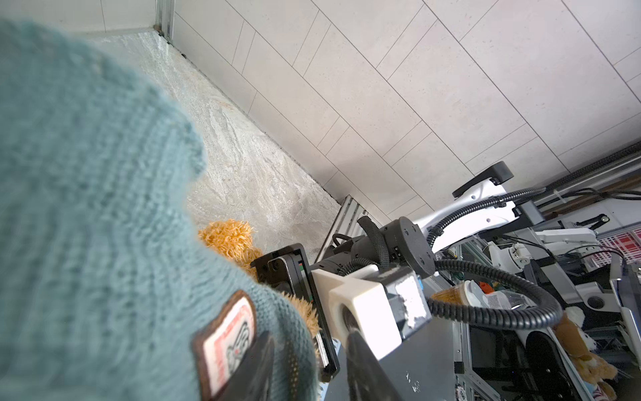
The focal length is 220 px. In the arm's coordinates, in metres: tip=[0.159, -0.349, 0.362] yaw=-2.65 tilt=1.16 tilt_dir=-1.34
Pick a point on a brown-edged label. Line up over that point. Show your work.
Brown-edged label: at (221, 343)
Spot straight below the gripper: (293, 346)
Gap right in the picture ≈ -0.036 m
Gap up in the picture ≈ -0.003 m
Picture right, in the arm's axes = (cos(yaw), sin(yaw)) = (cos(-2.65), sin(-2.65)) = (-0.882, -0.472)
Picture up, in the arm's axes = (-sin(yaw), cos(yaw)) = (0.472, -0.882)
Move = gap right · picture right + gap up · picture up = -0.036 · (-0.882, -0.472) + (-0.003) · (0.472, -0.882) = (0.030, 0.020) m
New position = tip + move = (0.159, -0.349) + (0.030, 0.020) = (0.189, -0.329) m
Distance to move = √(0.030² + 0.020²) = 0.036 m
Lined up already (within 0.02 m)? 0.036 ≥ 0.02, so no
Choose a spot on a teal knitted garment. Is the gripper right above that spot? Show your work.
Teal knitted garment: at (119, 145)
Spot straight below the gripper: (293, 346)
Gap right in the picture ≈ -0.073 m
Gap up in the picture ≈ 0.027 m
Picture right, in the arm's axes = (cos(yaw), sin(yaw)) = (cos(-2.65), sin(-2.65)) = (-0.882, -0.472)
Picture up, in the arm's axes = (-sin(yaw), cos(yaw)) = (0.472, -0.882)
Move = gap right · picture right + gap up · picture up = -0.073 · (-0.882, -0.472) + 0.027 · (0.472, -0.882) = (0.077, 0.011) m
New position = tip + move = (0.159, -0.349) + (0.077, 0.011) = (0.236, -0.338) m
Distance to move = √(0.077² + 0.011²) = 0.078 m
Lined up (within 0.02 m)? 0.078 ≥ 0.02, so no
